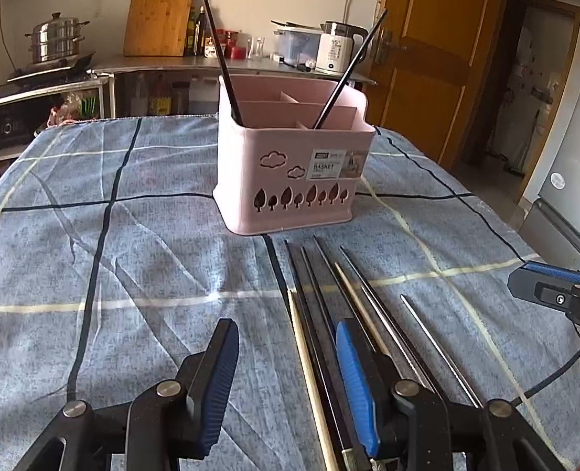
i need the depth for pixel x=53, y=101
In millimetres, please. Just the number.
1011
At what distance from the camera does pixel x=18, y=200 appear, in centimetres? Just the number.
29.5
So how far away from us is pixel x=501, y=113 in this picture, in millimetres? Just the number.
2744
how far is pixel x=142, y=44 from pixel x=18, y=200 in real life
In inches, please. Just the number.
52.6
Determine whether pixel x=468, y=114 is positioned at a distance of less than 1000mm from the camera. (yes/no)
no
